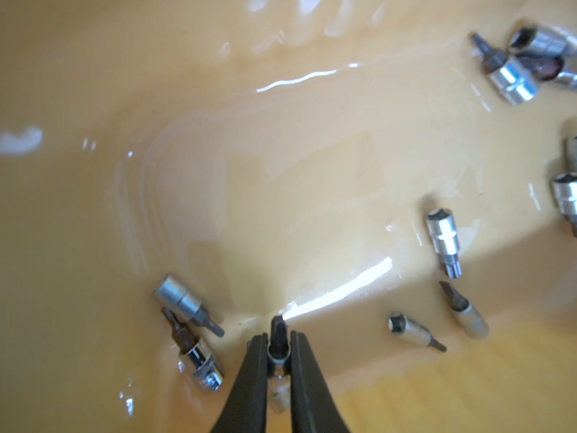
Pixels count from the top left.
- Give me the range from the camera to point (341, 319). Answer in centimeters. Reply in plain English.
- 12 centimetres, roughly.
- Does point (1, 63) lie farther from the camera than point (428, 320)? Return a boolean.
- False
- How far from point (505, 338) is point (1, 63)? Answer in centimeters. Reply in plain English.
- Approximately 24 centimetres.
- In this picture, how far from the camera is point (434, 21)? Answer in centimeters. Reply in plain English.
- Maybe 10 centimetres.
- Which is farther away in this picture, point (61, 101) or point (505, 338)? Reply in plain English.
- Point (505, 338) is more distant.
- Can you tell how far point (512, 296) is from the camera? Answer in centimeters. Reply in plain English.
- That's 13 centimetres.
